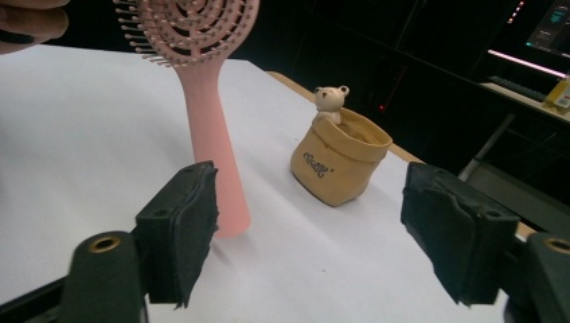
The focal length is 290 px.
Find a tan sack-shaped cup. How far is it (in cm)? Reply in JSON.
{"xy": [339, 154], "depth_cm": 26.7}
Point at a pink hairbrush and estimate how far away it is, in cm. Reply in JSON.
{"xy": [195, 30], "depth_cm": 16.4}
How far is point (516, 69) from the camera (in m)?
1.281
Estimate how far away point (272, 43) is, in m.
1.341
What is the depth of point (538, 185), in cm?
135.3
